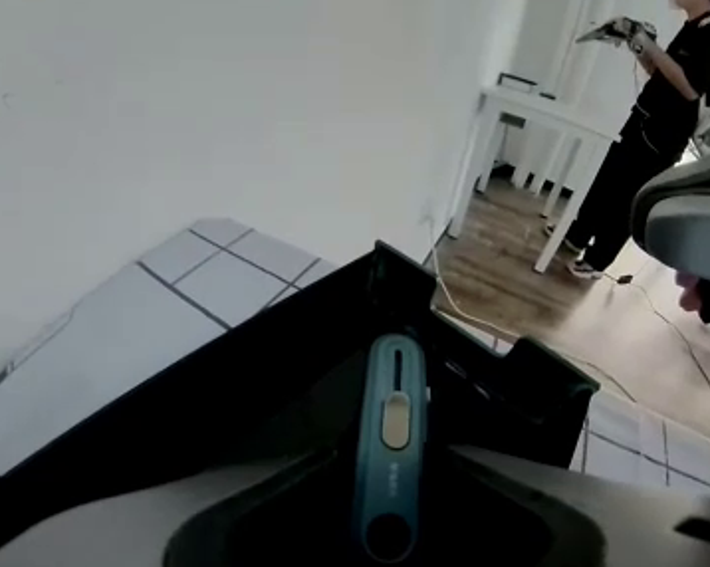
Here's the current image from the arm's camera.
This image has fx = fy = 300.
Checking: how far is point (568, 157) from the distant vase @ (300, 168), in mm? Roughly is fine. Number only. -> not found
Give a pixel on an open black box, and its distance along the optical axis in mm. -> (213, 393), 111 millimetres
